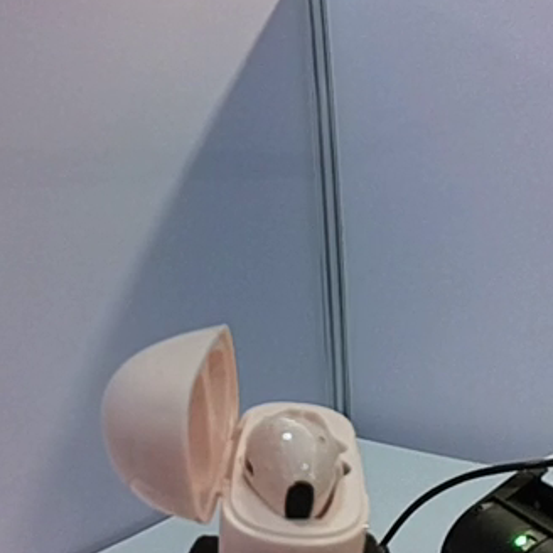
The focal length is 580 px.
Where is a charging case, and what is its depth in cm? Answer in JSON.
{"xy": [176, 432], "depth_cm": 7.4}
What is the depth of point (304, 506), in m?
0.067
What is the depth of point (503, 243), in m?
0.860
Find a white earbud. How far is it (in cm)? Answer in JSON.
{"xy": [292, 452], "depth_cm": 7.1}
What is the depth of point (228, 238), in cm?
87.0
